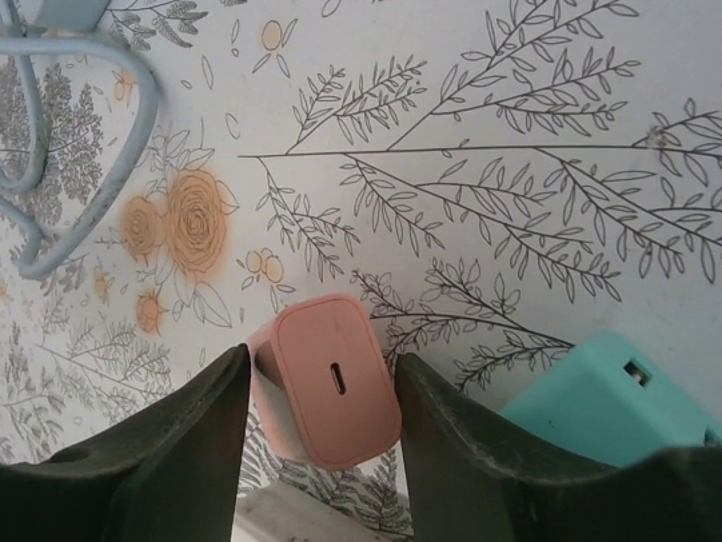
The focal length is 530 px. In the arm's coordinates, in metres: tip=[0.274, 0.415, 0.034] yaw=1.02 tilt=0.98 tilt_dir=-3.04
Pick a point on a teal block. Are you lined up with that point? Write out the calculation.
Teal block: pixel (606, 403)
Going straight down, the gripper lands at: (322, 363)
Error right in the picture ≈ 0.074 m
Error up in the picture ≈ 0.007 m, after correcting for the viewing angle (in raw pixels, the point is below the landing spot)
Picture right, in the arm's axes = (cos(yaw), sin(yaw)) = (cos(1.02), sin(1.02)) = (0.523, 0.852)
Picture up, in the arm's axes = (-sin(yaw), cos(yaw)) = (-0.852, 0.523)
Move = error right * picture right + error up * picture up = 0.074 * (0.523, 0.852) + 0.007 * (-0.852, 0.523) = (0.033, 0.067) m
Goal = tip + move = (0.274, 0.415) + (0.033, 0.067) = (0.307, 0.482) m
Distance to move = sqrt(0.033^2 + 0.067^2) = 0.075 m
Lined up (within 0.02 m)? 0.075 >= 0.02, so no
